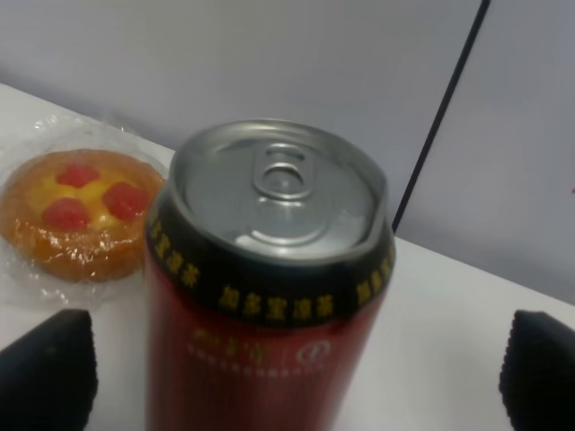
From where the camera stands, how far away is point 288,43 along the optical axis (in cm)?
27.7

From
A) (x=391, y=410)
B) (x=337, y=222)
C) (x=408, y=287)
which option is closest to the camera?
(x=337, y=222)

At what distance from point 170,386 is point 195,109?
8.26 inches

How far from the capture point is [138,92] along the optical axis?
1.071 ft

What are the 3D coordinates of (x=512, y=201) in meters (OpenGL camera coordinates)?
(0.119, 0.009, -0.285)

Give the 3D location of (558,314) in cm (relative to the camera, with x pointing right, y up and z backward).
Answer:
(14.1, -5.0, -28.3)

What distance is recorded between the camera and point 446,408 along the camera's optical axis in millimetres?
229

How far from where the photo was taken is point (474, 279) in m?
0.293

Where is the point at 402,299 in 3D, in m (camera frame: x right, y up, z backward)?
(0.059, -0.041, -0.272)

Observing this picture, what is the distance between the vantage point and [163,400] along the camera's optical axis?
151 millimetres

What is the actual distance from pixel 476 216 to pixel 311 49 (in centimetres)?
12.6

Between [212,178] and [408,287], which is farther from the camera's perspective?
[408,287]

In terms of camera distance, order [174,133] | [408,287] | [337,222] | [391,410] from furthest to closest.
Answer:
[174,133]
[408,287]
[391,410]
[337,222]

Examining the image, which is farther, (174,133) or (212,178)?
(174,133)

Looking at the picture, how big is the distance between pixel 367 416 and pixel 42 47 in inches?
11.06

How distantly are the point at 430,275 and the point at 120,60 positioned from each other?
8.43 inches

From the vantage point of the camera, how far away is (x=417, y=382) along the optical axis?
23.6cm

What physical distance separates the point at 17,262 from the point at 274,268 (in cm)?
16.0

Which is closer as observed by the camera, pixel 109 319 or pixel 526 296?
pixel 109 319

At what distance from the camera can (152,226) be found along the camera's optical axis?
0.127 meters

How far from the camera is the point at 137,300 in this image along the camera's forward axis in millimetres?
241

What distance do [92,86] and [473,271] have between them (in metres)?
0.250

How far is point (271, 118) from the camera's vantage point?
30.5 centimetres
